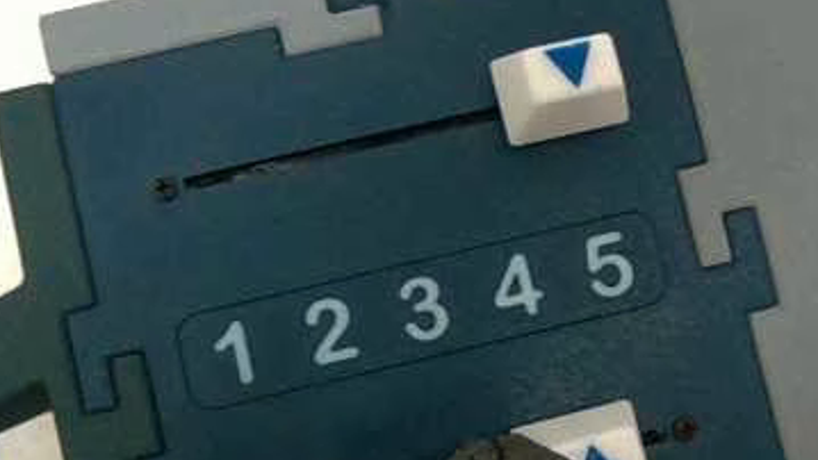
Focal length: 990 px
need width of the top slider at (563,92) About 19 millimeters, judging by the image.
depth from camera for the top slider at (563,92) 144 millimeters or so.
